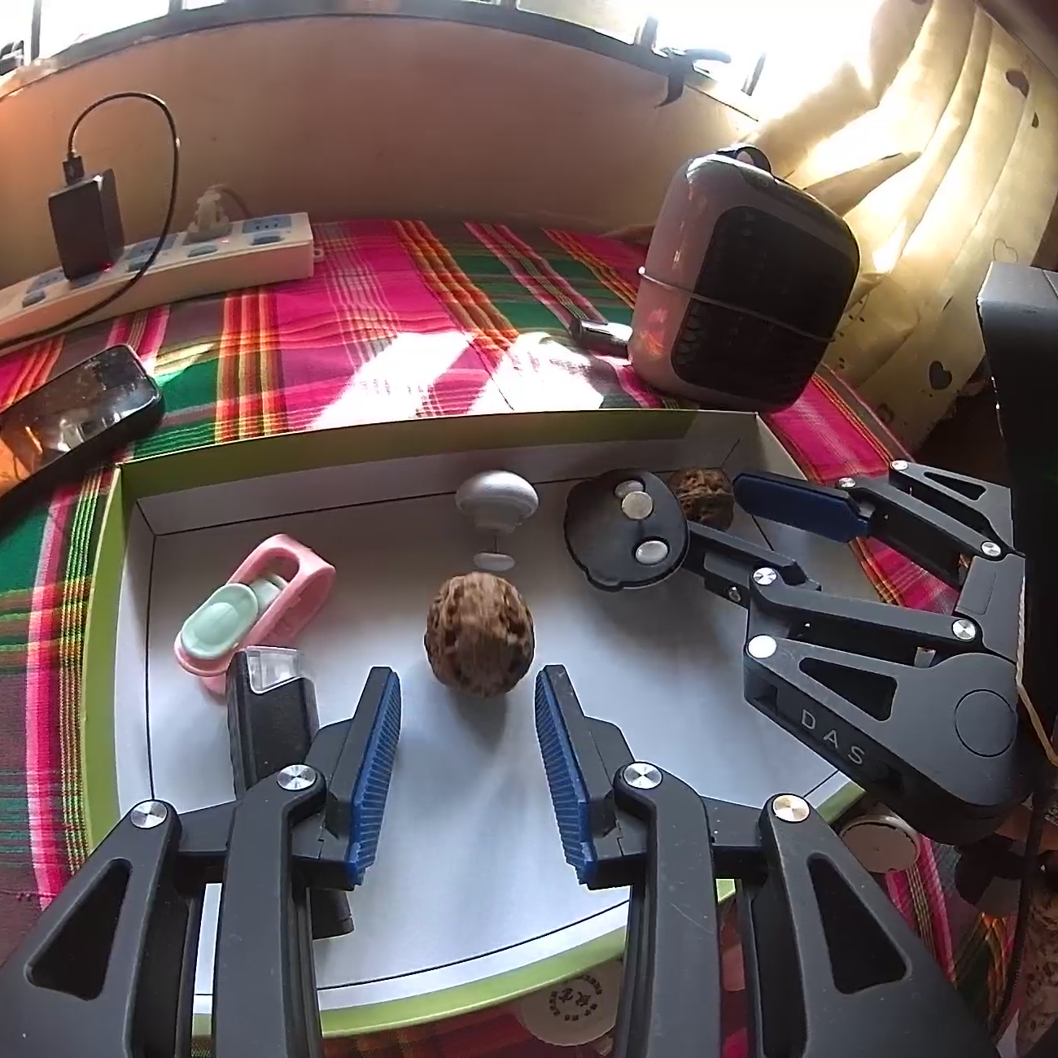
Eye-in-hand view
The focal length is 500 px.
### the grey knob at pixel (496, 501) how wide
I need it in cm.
It measures about 2.1 cm.

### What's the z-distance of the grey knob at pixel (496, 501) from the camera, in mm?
Roughly 149 mm.

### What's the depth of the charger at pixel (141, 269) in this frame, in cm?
I'd estimate 21.5 cm.

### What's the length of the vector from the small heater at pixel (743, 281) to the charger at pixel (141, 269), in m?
About 0.323 m, straight-line.

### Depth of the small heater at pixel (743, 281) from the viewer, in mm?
Depth: 180 mm.

